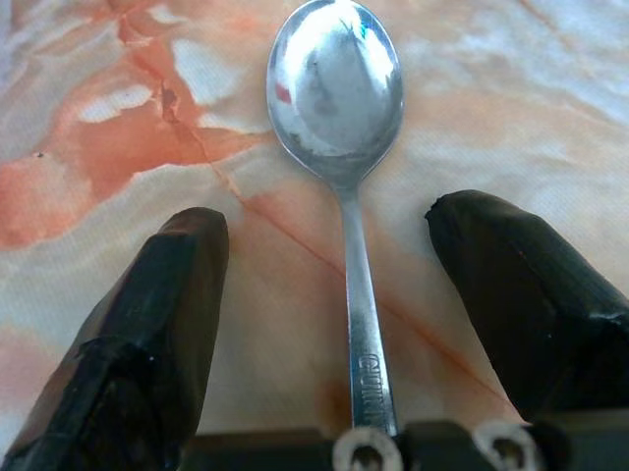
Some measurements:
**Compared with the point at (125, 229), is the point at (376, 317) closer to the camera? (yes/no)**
Yes.

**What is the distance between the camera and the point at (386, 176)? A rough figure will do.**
12 centimeters.

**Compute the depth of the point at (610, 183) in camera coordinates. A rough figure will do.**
11 centimeters.

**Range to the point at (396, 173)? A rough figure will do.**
12 centimeters.

